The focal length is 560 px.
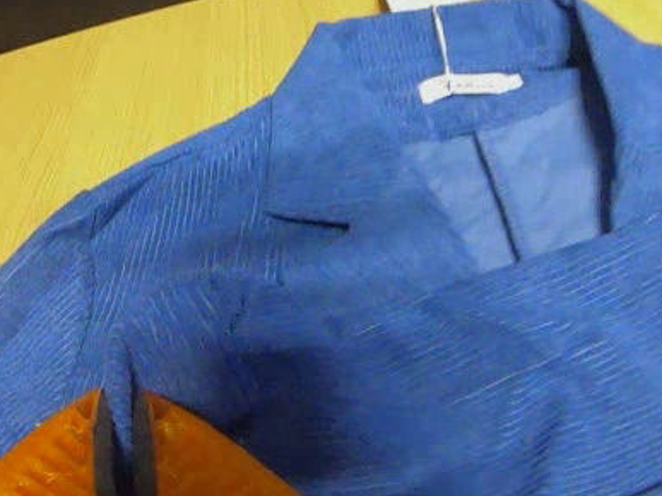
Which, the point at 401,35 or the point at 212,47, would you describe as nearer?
the point at 401,35

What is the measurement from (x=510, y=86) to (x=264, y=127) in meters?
0.133

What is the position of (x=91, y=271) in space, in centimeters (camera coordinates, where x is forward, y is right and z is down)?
(23.4, -10.9, 1.4)

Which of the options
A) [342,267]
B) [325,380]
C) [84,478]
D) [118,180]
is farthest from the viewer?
[118,180]

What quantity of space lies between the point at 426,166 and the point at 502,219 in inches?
1.82

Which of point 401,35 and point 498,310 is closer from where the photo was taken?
point 498,310

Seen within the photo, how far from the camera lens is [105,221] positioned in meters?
0.252

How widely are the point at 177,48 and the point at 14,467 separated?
0.322 m

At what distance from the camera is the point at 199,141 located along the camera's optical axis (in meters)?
0.274

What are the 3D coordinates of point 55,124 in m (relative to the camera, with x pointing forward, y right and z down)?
(0.306, -0.173, -0.090)

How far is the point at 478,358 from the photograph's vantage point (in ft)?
0.603

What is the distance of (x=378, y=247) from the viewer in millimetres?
227

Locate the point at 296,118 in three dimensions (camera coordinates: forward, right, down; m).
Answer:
(0.271, -0.016, -0.073)

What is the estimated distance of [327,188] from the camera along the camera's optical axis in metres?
0.248

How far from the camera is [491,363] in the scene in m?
0.181

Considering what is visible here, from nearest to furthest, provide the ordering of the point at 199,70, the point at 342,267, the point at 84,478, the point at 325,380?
the point at 84,478 → the point at 325,380 → the point at 342,267 → the point at 199,70

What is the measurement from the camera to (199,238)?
0.242 metres

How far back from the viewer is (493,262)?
21.7 centimetres

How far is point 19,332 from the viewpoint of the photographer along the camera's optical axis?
21.0 centimetres

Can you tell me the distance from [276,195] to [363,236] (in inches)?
1.93

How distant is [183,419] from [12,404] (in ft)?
0.371

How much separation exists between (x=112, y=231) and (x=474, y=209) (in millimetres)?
170

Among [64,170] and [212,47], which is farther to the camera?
[212,47]
